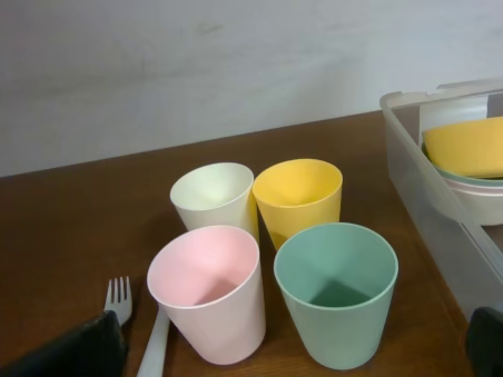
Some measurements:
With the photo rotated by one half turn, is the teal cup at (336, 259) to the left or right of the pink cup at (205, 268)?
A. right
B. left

B

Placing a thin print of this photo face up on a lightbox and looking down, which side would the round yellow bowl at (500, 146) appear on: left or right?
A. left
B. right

B

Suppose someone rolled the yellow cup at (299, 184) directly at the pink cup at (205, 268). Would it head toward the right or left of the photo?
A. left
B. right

A

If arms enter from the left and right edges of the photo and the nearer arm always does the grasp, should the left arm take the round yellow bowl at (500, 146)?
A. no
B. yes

A

